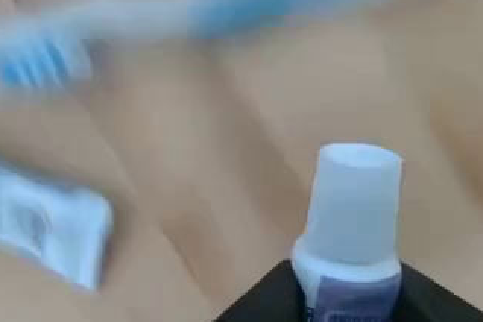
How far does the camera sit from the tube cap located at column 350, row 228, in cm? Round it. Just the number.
9
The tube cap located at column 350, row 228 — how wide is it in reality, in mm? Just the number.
16
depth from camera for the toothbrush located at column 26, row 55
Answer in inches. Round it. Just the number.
6
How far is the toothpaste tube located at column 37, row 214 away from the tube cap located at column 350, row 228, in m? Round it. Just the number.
0.12
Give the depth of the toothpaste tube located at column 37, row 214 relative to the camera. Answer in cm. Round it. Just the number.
16
